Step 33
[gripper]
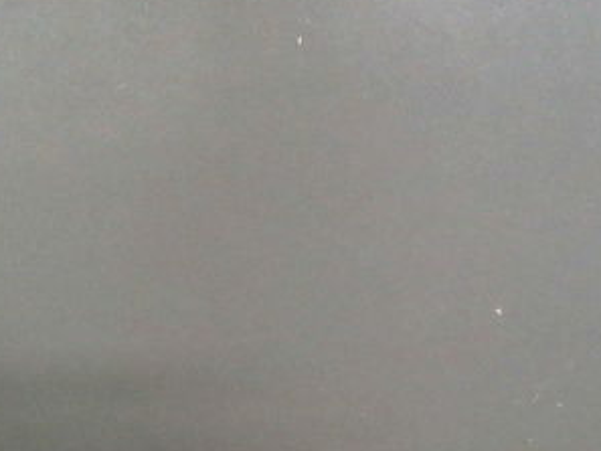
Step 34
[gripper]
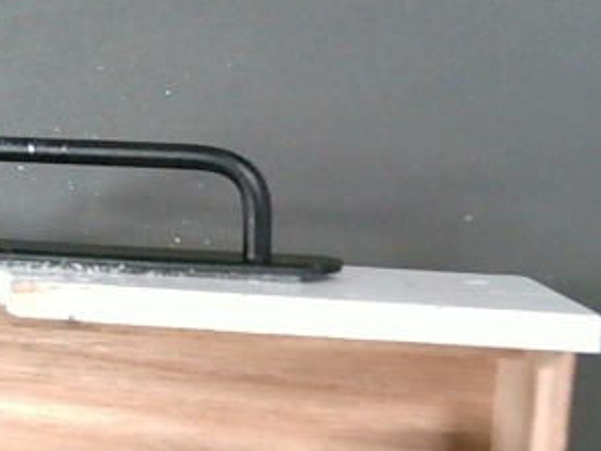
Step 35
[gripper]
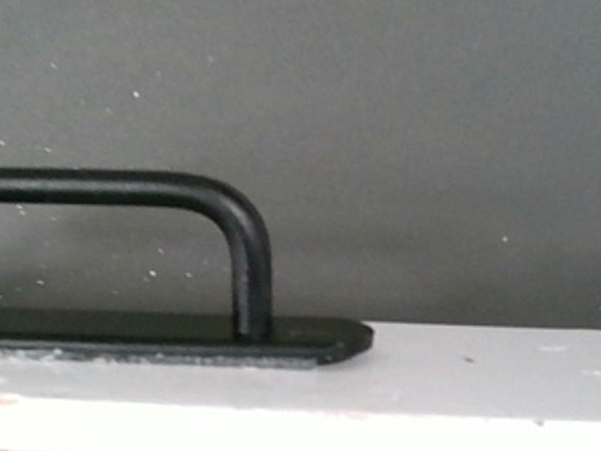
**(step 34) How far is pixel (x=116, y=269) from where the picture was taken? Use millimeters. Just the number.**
208

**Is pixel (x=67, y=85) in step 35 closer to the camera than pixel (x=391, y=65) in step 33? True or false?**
True

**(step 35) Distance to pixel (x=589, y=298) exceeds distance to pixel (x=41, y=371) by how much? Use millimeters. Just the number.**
168

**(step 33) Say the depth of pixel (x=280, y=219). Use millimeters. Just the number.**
556

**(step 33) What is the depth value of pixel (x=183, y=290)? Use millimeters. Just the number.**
564

